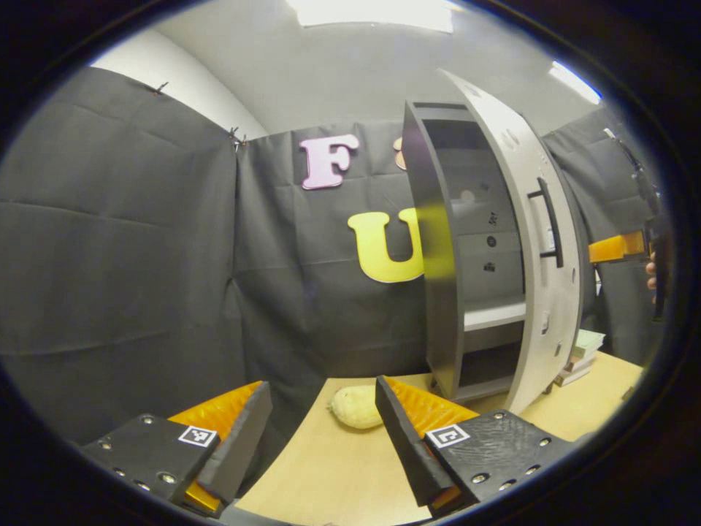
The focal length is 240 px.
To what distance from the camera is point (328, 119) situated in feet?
6.649

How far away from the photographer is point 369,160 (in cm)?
89.8

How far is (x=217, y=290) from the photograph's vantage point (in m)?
0.702

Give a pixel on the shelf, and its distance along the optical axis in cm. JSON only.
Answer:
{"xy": [493, 314], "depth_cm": 44.6}

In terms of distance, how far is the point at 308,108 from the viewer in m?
1.803

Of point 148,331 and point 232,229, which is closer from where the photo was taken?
point 148,331

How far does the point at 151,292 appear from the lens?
44.8cm

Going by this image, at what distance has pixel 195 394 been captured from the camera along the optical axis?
0.484 meters

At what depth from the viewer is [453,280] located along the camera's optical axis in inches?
16.99

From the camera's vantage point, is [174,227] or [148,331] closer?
[148,331]

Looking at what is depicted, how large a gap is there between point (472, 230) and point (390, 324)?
17.83 inches

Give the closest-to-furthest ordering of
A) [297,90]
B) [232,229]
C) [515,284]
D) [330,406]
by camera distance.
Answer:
[330,406], [515,284], [232,229], [297,90]

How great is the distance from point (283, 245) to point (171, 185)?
477 mm

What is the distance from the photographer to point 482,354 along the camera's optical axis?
1.959 ft

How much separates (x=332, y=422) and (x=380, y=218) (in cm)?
76.5

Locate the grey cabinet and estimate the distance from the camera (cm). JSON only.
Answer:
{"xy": [442, 249], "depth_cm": 48.4}

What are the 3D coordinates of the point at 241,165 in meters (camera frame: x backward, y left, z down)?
(-0.893, 0.484, -0.511)

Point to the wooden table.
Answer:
(331,475)

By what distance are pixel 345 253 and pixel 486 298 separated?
0.513 meters

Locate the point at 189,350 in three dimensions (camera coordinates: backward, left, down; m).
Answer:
(-0.526, 0.470, 0.298)
